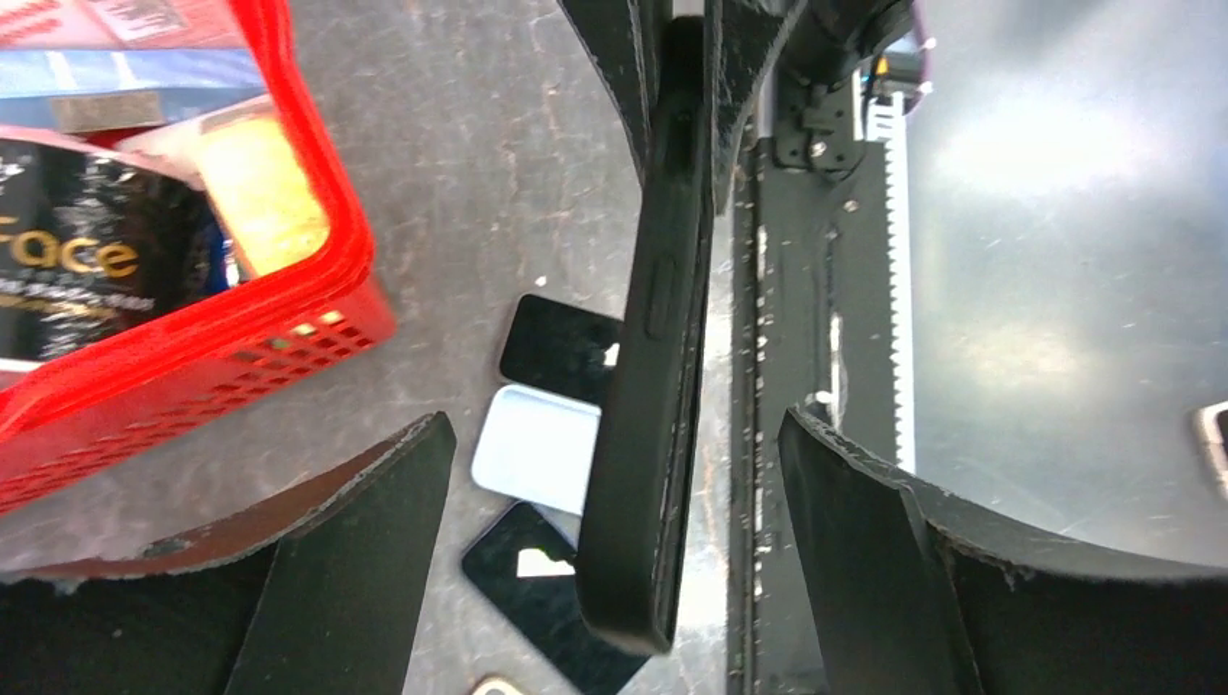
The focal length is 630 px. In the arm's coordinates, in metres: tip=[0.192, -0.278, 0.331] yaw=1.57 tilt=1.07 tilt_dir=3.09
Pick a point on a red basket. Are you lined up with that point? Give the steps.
Red basket: at (100, 384)
Spot straight below the gripper: (616, 427)
Offset right in the image ≈ -0.174 m
Offset up in the image ≈ 0.018 m
Image right, in the arm's axes = (cos(yaw), sin(yaw)) = (cos(1.57), sin(1.57)) = (0.001, 1.000)
Image up, in the arm's axes = (-sin(yaw), cos(yaw)) = (-1.000, 0.001)
Move = offset right × image right + offset up × image up = -0.174 × (0.001, 1.000) + 0.018 × (-1.000, 0.001) = (-0.018, -0.174) m
New position = tip + move = (0.192, -0.278) + (-0.018, -0.174) = (0.174, -0.452) m
Length of the move = √((-0.018)² + (-0.174)²) = 0.175 m
Lined up (within 0.02 m)? 0.175 ≥ 0.02, so no
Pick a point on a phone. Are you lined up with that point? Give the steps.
Phone: at (561, 348)
Spot straight below the gripper: (616, 427)
Offset right in the image ≈ -0.017 m
Offset up in the image ≈ 0.078 m
Image right, in the arm's axes = (cos(yaw), sin(yaw)) = (cos(1.57), sin(1.57)) = (0.001, 1.000)
Image up, in the arm's axes = (-sin(yaw), cos(yaw)) = (-1.000, 0.001)
Move = offset right × image right + offset up × image up = -0.017 × (0.001, 1.000) + 0.078 × (-1.000, 0.001) = (-0.078, -0.017) m
New position = tip + move = (0.192, -0.278) + (-0.078, -0.017) = (0.114, -0.295) m
Length of the move = √((-0.078)² + (-0.017)²) = 0.080 m
Lined up (within 0.02 m)? 0.080 ≥ 0.02, so no
